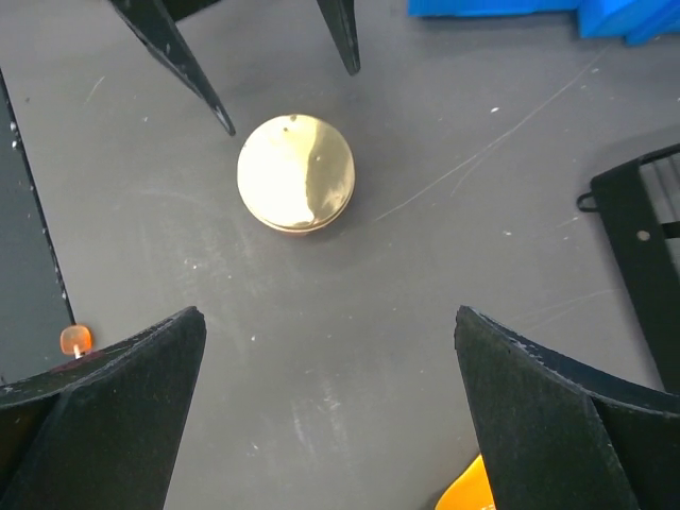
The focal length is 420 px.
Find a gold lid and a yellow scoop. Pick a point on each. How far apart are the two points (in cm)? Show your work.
Gold lid: at (295, 164), depth ≈ 29.3 cm
Yellow scoop: at (469, 493), depth ≈ 34.0 cm
Difference in the image plane ≈ 29.4 cm
Depth difference = 34.0 − 29.3 = 4.7 cm
Total distance = √(difference in the image plane² + depth difference²) = √(29.4² + 4.7²) = 29.8 cm
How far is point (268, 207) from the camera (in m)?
0.288
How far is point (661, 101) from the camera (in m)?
0.387
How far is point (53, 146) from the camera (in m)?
0.348
